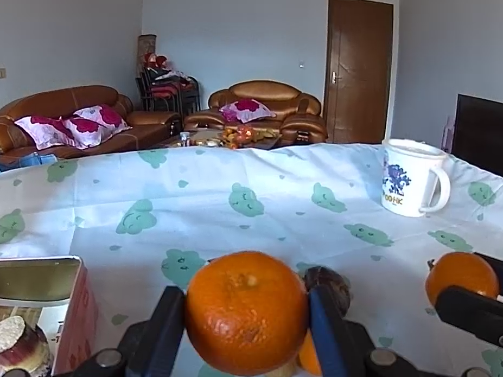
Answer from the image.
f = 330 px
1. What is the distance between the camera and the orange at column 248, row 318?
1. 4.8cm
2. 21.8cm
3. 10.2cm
3
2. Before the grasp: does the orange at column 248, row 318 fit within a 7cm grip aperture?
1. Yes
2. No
1
